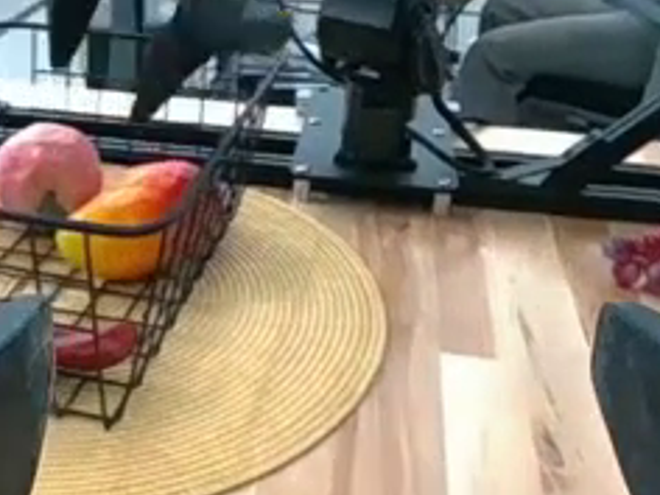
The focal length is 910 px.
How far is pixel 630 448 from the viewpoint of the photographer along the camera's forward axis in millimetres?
103

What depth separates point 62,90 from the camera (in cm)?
81.5

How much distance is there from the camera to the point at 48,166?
568 mm

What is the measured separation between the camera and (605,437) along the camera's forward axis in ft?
1.567

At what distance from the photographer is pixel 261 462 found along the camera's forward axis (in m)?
0.436

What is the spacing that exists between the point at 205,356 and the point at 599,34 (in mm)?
1283

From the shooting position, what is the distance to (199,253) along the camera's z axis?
0.570 meters

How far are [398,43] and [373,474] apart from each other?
12.66 inches

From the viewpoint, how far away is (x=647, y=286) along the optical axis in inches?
23.87

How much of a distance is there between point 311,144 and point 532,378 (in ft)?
0.974

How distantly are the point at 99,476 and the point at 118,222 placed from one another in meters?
0.174

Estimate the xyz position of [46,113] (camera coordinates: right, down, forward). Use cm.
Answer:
(-24.5, -11.6, 75.8)

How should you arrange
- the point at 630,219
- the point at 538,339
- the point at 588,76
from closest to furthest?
1. the point at 538,339
2. the point at 630,219
3. the point at 588,76

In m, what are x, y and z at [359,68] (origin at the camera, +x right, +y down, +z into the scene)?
(0.021, -0.133, 0.668)

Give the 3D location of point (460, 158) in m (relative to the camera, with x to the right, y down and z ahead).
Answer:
(0.102, -0.072, 0.727)

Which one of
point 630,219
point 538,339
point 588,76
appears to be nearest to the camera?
point 538,339

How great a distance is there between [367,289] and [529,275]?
115mm

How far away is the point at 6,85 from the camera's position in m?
0.813

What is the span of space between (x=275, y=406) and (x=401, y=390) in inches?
2.78

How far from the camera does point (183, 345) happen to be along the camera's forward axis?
511 millimetres

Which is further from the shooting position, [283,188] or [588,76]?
[588,76]

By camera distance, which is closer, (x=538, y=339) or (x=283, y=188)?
(x=538, y=339)

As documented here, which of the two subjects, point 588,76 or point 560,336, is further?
point 588,76
